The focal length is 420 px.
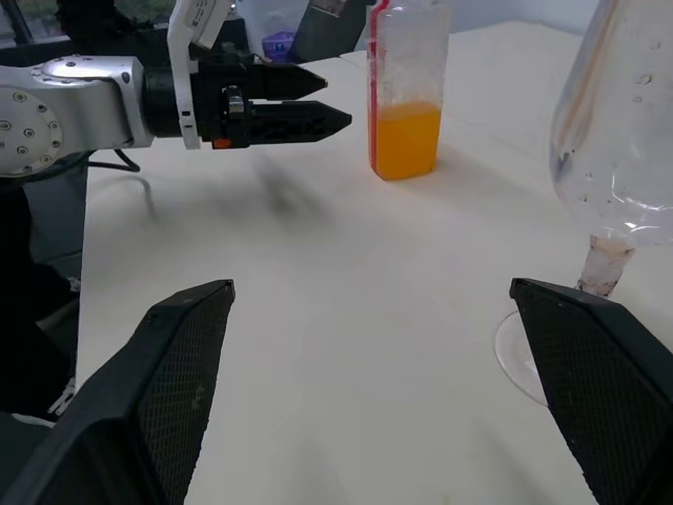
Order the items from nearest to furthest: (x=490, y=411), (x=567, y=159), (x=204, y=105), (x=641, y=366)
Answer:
(x=641, y=366)
(x=567, y=159)
(x=490, y=411)
(x=204, y=105)

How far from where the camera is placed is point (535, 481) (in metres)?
0.167

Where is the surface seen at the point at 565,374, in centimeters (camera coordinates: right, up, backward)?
(4.5, -2.4, -8.0)

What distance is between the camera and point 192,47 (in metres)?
0.275

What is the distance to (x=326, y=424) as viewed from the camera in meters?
0.191

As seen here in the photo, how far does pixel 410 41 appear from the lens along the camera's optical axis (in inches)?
12.12

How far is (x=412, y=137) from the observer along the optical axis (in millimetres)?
344

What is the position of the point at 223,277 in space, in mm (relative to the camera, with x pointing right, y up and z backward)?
(-73, -17, -276)

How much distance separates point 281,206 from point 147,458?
28.7 centimetres

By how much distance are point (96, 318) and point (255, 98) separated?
0.192 metres

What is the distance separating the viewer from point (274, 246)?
0.973ft

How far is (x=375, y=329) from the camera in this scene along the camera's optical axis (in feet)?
0.762

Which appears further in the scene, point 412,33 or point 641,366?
point 412,33

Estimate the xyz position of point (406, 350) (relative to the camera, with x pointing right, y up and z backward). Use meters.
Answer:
(0.039, -0.052, -0.220)

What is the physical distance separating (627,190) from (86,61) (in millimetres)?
326

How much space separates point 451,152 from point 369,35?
138mm

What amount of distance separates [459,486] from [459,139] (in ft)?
1.076

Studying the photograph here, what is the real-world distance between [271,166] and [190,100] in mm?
125

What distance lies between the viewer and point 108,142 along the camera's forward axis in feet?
0.960

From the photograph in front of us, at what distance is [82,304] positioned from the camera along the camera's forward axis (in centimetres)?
26.8

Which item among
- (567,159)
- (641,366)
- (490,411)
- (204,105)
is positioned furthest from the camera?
(204,105)

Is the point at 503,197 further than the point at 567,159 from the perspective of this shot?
Yes

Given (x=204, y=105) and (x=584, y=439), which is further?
(x=204, y=105)
